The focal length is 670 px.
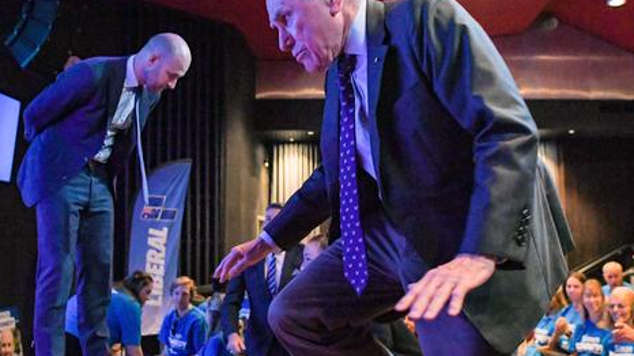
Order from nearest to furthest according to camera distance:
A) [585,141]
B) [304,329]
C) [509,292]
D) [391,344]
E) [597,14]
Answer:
[509,292], [304,329], [391,344], [597,14], [585,141]

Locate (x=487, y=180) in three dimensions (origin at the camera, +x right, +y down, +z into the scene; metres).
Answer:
(0.30, 0.00, 1.17)

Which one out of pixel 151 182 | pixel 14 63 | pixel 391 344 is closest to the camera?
pixel 391 344

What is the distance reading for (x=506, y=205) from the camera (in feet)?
3.80

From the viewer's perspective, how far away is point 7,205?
5.54 metres

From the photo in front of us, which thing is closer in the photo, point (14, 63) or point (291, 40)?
point (291, 40)

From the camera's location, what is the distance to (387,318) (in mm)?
1650

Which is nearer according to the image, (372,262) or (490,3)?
(372,262)

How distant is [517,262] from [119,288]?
4029 mm

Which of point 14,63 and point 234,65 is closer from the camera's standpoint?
point 14,63

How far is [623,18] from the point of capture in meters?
8.49

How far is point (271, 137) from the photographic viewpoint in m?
10.1

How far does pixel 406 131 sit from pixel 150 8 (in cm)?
652

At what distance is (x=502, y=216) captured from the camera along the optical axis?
115 cm

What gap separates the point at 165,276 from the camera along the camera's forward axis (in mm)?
6886

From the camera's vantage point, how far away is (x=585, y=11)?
341 inches

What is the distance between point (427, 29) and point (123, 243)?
6.04 m

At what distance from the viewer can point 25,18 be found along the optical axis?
5102 mm

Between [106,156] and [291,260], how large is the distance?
3.75ft

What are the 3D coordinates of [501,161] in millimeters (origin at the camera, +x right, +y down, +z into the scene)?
(323, -30, 1166)

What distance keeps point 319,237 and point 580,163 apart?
27.5 ft

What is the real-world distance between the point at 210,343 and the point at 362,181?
115 inches

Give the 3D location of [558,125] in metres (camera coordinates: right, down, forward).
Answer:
(3.46, -0.75, 9.51)
